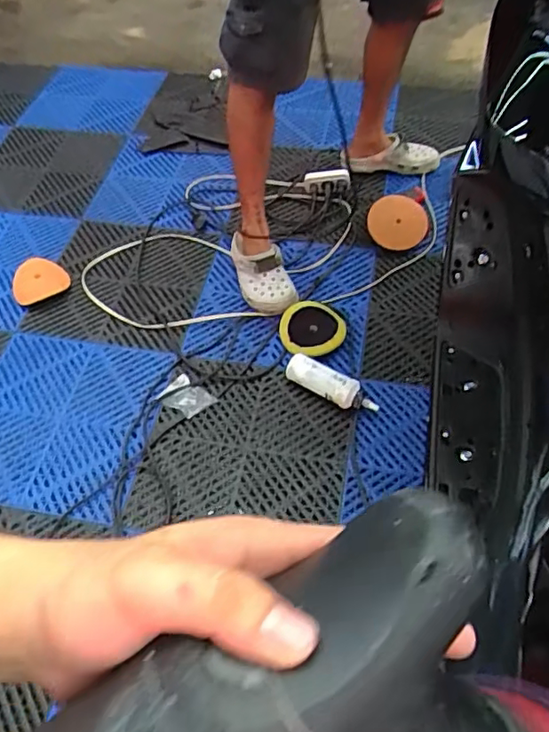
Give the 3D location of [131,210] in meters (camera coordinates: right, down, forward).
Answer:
(-0.411, -0.447, 1.664)

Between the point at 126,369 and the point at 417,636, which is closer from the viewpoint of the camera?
the point at 417,636

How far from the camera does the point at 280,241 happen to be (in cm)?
150.2

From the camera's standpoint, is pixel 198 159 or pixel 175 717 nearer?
pixel 175 717

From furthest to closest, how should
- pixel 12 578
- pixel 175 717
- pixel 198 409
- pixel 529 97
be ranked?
pixel 198 409
pixel 529 97
pixel 12 578
pixel 175 717

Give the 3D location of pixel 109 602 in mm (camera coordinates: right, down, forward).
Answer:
(-53, 76, 187)

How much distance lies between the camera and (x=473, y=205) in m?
0.906

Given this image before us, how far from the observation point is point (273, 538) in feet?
0.761

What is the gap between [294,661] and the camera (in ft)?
0.567

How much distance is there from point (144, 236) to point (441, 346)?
0.906 meters

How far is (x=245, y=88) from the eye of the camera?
1.180m

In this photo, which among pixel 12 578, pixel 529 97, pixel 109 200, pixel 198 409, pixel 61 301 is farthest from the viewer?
pixel 109 200

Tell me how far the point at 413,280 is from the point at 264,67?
1.887 feet

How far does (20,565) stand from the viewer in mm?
222

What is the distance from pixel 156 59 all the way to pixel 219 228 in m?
1.285

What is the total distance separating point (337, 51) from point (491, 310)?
141.1 centimetres

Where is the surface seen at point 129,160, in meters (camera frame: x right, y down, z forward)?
(-0.437, -0.619, 1.747)

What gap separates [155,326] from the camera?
1.354 m

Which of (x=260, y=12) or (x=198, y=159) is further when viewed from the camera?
(x=198, y=159)

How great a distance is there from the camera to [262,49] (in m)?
1.103

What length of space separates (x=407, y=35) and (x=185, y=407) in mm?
981

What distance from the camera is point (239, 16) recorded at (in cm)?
105.6

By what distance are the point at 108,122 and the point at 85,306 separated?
0.891 meters
